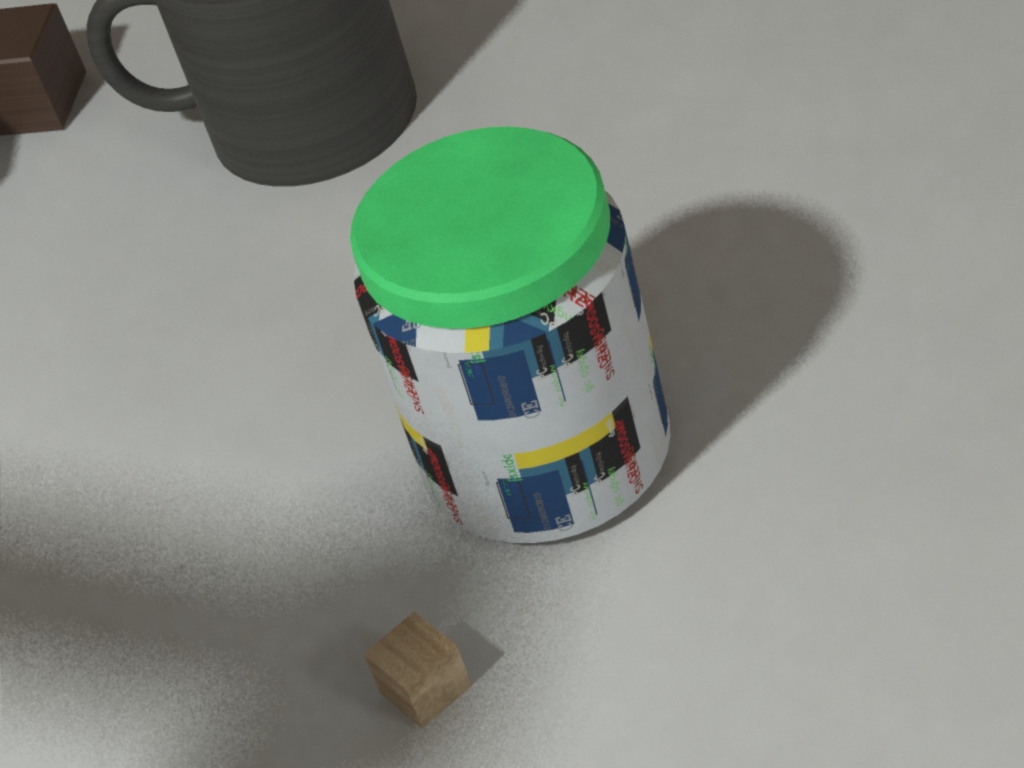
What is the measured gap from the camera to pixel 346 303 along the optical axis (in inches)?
32.77

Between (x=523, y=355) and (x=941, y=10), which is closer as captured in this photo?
(x=523, y=355)

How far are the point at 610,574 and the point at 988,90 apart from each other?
0.27m

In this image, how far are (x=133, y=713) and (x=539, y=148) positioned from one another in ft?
0.76

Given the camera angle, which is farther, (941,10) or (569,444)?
(941,10)

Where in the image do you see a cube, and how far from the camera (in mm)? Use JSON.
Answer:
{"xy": [418, 669], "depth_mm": 672}

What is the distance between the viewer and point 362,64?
2.836 feet

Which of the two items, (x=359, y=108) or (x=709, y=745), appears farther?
(x=359, y=108)

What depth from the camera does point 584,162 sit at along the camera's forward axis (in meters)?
0.68

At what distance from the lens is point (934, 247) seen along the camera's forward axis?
786mm

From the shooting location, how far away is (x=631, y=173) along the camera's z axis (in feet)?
2.79

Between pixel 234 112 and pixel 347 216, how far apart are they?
0.204ft

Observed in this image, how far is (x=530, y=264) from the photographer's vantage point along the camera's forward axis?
2.123ft

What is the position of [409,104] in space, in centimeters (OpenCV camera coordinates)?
(-4.3, -11.8, 90.3)

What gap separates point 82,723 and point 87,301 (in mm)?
214

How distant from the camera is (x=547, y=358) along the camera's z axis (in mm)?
661

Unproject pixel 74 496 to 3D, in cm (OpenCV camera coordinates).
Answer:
(-16.2, 4.2, 78.9)

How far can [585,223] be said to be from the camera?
0.66 meters
